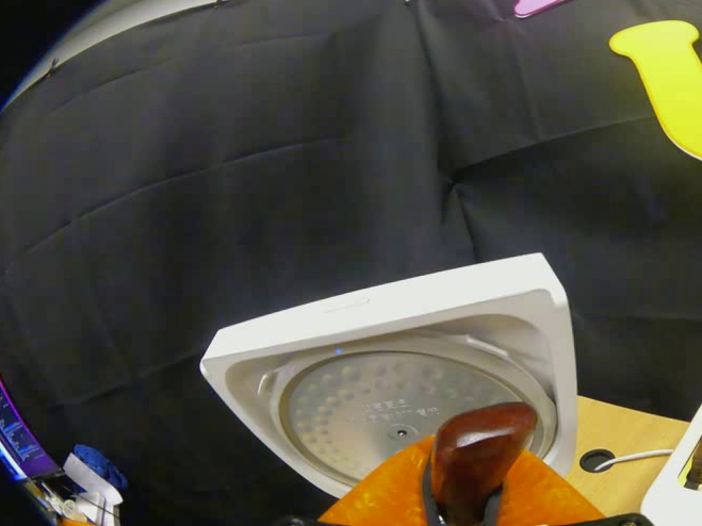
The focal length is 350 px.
Depth estimate for the lid at (413, 384), please. In centimetres, please.
16.2
Depth estimate for the point at (624, 232), please. In centimetres, please.
38.5
Depth estimate for the wooden table at (621, 437), please. In centimetres, please.
31.1
